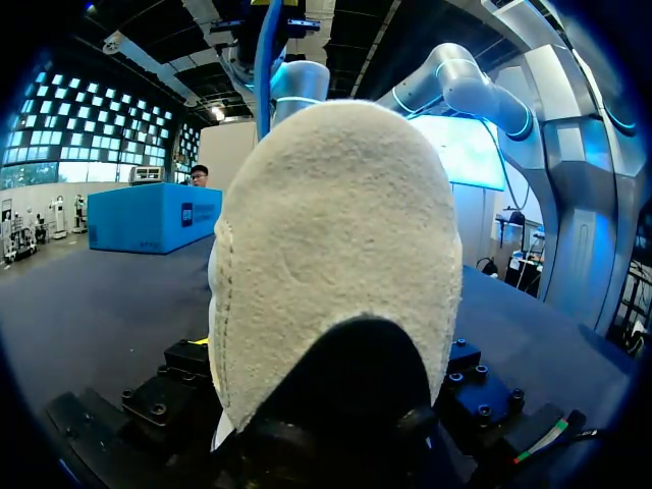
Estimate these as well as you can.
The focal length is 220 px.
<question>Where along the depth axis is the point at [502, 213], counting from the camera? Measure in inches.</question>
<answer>83.3 in</answer>
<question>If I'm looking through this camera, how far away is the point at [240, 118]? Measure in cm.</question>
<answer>496.3 cm</answer>
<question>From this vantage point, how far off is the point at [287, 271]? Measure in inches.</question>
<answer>1.8 in</answer>
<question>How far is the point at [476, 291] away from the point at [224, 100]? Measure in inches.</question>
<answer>254.9 in</answer>
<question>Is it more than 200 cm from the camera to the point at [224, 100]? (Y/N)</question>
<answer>Y</answer>
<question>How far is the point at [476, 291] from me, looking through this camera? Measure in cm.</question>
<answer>26.0 cm</answer>
